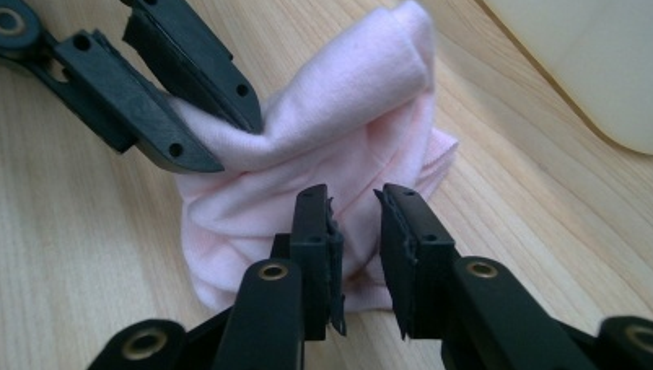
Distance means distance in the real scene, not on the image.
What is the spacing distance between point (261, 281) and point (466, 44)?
6.50 inches

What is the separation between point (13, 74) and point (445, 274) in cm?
18.1

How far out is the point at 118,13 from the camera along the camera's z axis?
0.547ft

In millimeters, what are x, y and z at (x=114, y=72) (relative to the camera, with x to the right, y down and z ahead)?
(-44, -23, 73)

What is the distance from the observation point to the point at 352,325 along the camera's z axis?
10.8 centimetres

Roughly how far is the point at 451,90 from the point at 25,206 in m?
0.17

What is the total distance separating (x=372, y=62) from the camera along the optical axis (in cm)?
7.2

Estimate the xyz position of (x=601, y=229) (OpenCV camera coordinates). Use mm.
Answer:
(104, 17, 133)

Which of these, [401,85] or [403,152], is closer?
[401,85]

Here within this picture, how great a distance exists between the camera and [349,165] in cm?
9.5

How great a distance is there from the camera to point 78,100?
0.246 feet

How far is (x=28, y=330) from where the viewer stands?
0.10m

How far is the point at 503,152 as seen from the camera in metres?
0.15

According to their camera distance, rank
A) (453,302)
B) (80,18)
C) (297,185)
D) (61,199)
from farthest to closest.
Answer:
(80,18)
(61,199)
(297,185)
(453,302)

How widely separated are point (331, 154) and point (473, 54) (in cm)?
12.1

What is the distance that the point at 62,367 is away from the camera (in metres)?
0.10

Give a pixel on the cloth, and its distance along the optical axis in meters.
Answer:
(347, 116), 0.078 meters

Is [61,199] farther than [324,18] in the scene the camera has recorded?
No
